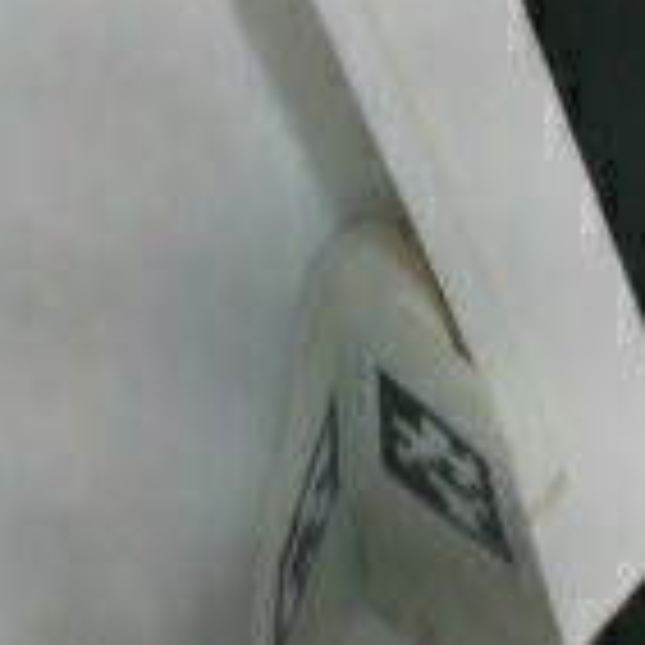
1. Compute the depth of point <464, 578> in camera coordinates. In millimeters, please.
81
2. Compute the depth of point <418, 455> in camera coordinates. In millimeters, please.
95
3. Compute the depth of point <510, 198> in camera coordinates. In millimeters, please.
124
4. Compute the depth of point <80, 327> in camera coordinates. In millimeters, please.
156
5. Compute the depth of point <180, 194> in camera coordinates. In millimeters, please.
150
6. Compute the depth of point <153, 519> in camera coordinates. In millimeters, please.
164
